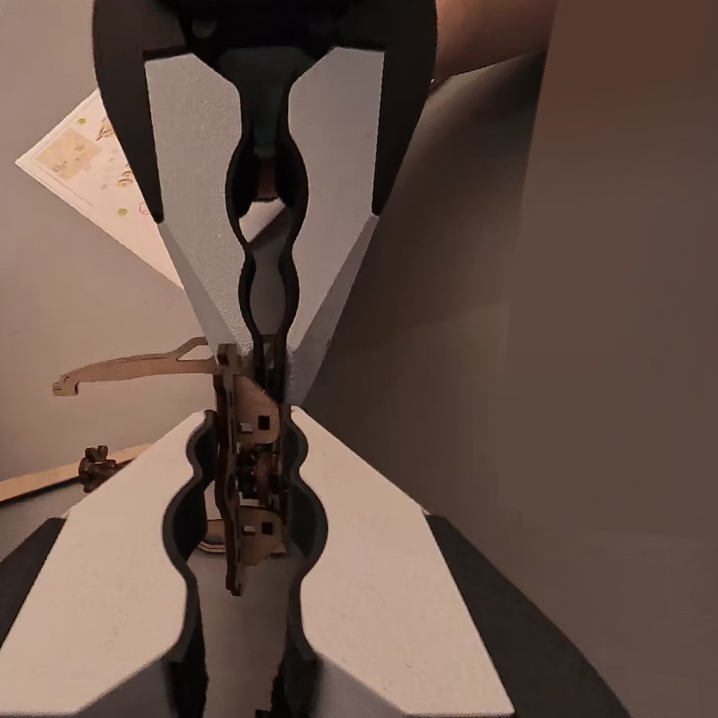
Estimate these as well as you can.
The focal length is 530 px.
[request] Camera distance of the spot at column 423, row 492? Use a full sentence.
[reply] Relative to the camera, the spot at column 423, row 492 sits at a depth of 20.0 cm.
[request] Looking at this photo, what's the depth of the spot at column 332, row 607? Use a full sentence.
[reply] The distance from the camera to the spot at column 332, row 607 comes out to 7.2 cm.
[request] What distance is there between the spot at column 481, row 681 and the spot at column 423, row 492? Use a full sentence.
[reply] A straight line from the spot at column 481, row 681 to the spot at column 423, row 492 would be 13.6 cm long.
[request] The spot at column 205, row 34 is how far from the camera? Use a full sentence.
[reply] The spot at column 205, row 34 is at a depth of 15.2 cm.
[request] Estimate the distance between the camera and the spot at column 281, row 625. Use a full sentence.
[reply] The camera sees the spot at column 281, row 625 at a depth of 16.6 cm.
[request] Find the distance between the spot at column 481, row 681 and the camera. Use a full sentence.
[reply] Looking through the camera, the spot at column 481, row 681 is about 6.5 cm away.
[request] How far is the spot at column 281, row 625 away from the spot at column 205, row 34? Use a full sentence.
[reply] The estimated distance from the spot at column 205, row 34 to the spot at column 281, row 625 is 17.6 cm.
